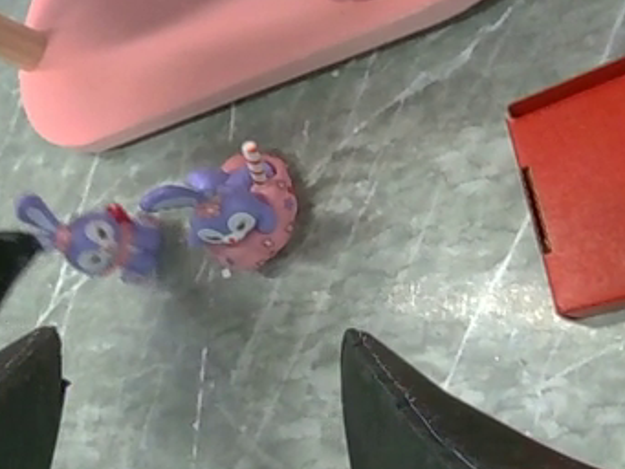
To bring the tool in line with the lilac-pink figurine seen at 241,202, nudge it right.
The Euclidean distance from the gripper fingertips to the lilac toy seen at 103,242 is 10.0 inches.
